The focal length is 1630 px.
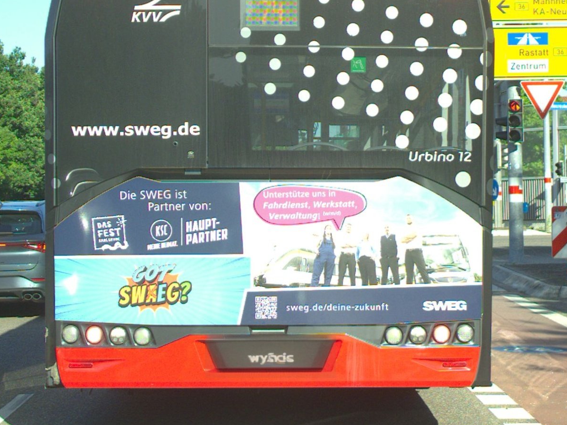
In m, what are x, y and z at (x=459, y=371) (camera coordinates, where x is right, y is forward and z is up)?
(0.99, 9.13, -0.89)

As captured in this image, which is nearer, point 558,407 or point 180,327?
point 180,327

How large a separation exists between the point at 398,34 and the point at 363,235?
3.70ft

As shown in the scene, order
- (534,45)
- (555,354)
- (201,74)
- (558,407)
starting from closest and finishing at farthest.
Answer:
(201,74) < (558,407) < (555,354) < (534,45)

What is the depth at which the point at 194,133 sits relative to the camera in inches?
356

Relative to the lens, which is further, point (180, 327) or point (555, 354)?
point (555, 354)

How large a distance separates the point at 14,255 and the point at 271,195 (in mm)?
10912

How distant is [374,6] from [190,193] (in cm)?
145

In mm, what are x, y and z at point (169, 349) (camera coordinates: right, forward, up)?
(-629, 8995, -752)

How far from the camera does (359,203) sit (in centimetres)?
908

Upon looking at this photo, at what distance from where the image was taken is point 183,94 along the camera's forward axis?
900 centimetres

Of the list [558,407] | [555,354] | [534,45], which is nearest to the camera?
[558,407]

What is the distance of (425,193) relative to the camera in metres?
9.11

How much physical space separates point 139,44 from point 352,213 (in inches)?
59.3

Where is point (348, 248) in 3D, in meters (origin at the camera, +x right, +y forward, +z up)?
(0.36, 9.08, -0.20)

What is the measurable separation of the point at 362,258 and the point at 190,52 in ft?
4.88

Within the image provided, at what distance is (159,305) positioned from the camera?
9.05 meters

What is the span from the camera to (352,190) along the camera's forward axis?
907 cm

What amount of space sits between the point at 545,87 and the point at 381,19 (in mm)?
22071

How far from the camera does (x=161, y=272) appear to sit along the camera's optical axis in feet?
29.7

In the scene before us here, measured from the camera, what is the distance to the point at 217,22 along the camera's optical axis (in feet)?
29.7

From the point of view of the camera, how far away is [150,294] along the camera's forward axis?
29.8 feet
